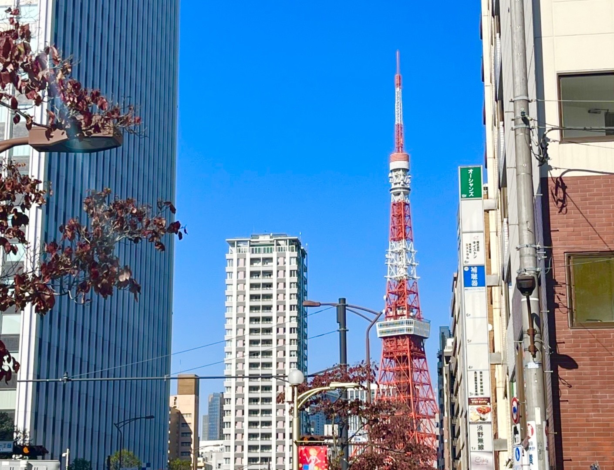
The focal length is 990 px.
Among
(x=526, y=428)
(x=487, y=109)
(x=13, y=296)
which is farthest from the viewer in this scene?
(x=487, y=109)

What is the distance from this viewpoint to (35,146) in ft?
34.7

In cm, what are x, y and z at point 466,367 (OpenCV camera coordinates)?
(830, 694, 5181)

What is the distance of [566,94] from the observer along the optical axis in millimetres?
20875

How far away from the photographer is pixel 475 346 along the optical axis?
5134cm

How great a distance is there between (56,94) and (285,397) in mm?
34230

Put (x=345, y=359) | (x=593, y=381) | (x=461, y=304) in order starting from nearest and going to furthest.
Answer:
(x=593, y=381), (x=345, y=359), (x=461, y=304)

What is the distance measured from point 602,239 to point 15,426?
65.6 m

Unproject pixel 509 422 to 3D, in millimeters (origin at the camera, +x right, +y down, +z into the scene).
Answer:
(7719, 7155, 37812)

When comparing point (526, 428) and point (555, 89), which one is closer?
point (526, 428)

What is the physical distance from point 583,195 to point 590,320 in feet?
8.40

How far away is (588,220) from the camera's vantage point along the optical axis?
20062 millimetres

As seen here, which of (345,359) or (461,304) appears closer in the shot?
(345,359)

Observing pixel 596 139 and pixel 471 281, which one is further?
pixel 471 281

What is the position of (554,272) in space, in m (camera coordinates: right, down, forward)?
(4.92, 0.74, 19.78)

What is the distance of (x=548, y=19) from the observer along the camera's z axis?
70.0 feet

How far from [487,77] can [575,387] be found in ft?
93.4

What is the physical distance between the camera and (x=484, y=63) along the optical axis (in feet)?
156

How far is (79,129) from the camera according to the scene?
1041cm

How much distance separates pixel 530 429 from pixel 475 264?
36132 mm

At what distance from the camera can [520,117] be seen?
14742 millimetres

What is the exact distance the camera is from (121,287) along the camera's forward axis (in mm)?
10844

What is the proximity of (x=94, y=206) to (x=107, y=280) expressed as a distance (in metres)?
0.88
